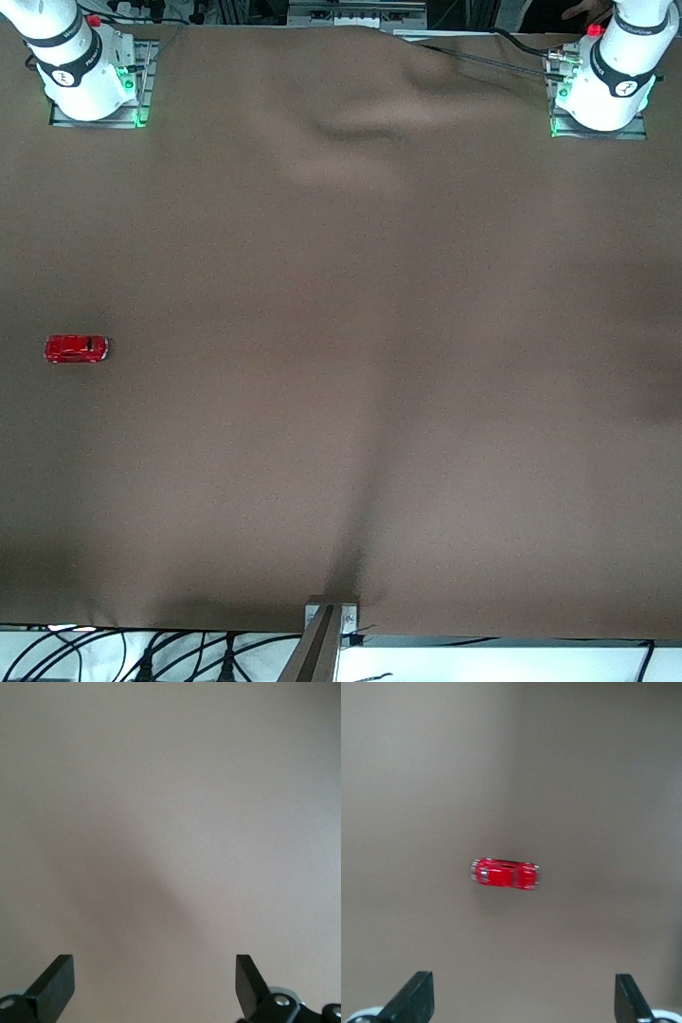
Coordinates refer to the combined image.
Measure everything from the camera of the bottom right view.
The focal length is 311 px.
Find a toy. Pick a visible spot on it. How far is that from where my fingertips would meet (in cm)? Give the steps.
Where the fingertips would meet: pixel (526, 979), depth ≈ 16.4 cm
Toy: pixel (505, 874), depth ≈ 50.7 cm
Ahead = object depth − fingertip depth = 50.7 − 16.4 = 34.3 cm
Right of the fingertips ≈ -5.7 cm
Down from the fingertips ≈ -4.7 cm
Straight-line distance = √(ahead² + right² + down²) = √(34.3² + (-5.7)² + (-4.7)²) = 35.1 cm
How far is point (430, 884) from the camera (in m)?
0.549
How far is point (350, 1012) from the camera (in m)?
0.594
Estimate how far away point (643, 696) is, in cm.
50.1
